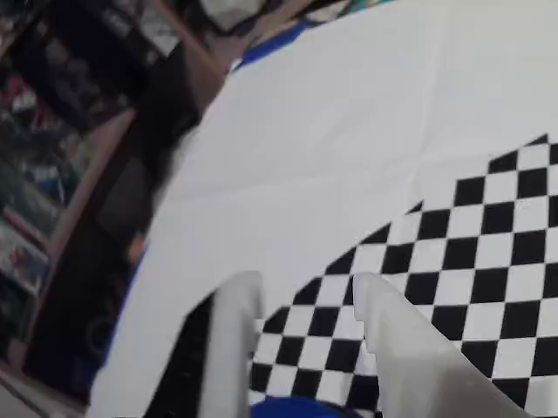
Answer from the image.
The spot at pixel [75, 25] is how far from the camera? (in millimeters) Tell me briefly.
From the lens, the spot at pixel [75, 25] is about 795 mm away.

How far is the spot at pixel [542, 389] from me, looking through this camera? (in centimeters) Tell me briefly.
The spot at pixel [542, 389] is at a depth of 17.6 cm.

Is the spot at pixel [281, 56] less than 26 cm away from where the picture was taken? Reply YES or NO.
NO

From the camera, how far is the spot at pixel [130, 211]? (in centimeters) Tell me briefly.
In camera coordinates, the spot at pixel [130, 211] has a depth of 115.4 cm.

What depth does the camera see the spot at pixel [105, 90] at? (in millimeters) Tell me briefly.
The estimated depth of the spot at pixel [105, 90] from the camera is 886 mm.

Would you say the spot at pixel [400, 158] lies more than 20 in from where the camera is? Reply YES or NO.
NO

